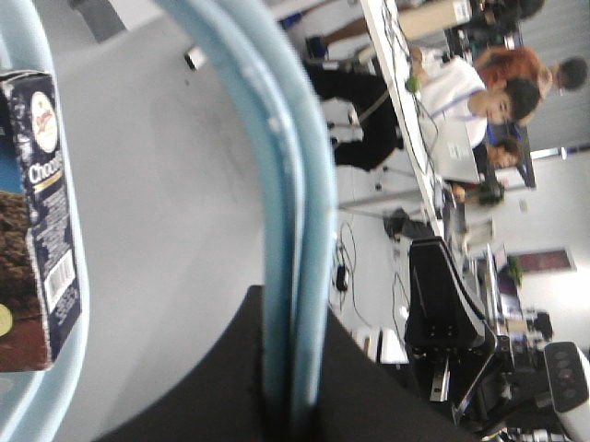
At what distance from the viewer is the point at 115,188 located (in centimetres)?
133.0

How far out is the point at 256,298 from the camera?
9.9cm

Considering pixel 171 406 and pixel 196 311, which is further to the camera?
pixel 196 311

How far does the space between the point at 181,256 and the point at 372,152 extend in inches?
45.32

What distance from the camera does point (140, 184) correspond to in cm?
142.5

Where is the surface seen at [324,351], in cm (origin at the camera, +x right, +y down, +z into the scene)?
(0.7, 2.7, 8.2)

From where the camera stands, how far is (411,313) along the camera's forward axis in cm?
34.1

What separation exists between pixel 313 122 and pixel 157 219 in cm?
145.1

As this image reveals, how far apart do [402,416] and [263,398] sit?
0.021 metres

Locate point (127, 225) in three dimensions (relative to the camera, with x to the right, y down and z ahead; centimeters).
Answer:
(-46.3, 7.3, 134.9)

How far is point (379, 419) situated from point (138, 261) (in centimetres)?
138.6

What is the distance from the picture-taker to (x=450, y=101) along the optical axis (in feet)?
7.290

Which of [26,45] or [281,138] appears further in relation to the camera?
[26,45]

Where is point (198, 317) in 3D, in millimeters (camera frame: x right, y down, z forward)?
(-295, 402, 1571)

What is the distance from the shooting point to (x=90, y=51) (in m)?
1.332

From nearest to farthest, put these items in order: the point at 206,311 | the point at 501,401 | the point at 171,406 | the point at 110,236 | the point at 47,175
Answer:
the point at 171,406 → the point at 47,175 → the point at 501,401 → the point at 110,236 → the point at 206,311

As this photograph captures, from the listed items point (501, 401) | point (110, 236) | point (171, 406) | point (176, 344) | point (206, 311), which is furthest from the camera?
point (206, 311)

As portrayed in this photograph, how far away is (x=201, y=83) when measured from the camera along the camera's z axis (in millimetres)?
1820

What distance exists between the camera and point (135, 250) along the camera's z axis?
1.365m

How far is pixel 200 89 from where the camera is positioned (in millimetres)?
1807

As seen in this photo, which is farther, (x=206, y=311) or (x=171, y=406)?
(x=206, y=311)

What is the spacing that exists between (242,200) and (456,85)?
1213 mm

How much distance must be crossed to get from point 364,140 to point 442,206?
50.5 centimetres
